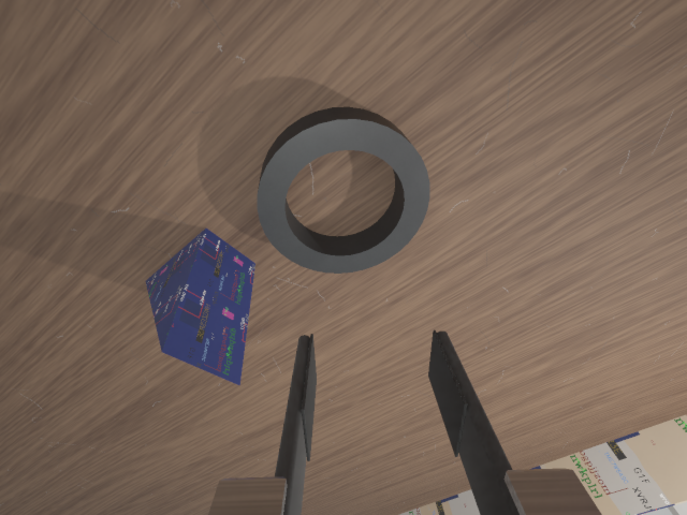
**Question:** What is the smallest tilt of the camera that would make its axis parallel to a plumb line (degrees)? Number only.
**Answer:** 40

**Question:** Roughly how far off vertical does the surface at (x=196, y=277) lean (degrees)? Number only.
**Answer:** 0

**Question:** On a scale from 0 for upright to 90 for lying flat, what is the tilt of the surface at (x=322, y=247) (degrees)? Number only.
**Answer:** 1

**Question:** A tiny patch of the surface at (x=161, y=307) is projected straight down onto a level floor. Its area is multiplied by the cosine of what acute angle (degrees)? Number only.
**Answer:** 90

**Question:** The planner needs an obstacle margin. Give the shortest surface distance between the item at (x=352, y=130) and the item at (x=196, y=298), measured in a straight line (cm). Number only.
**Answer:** 3.5

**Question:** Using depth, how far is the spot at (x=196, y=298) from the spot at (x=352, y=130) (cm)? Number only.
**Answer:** 12.8

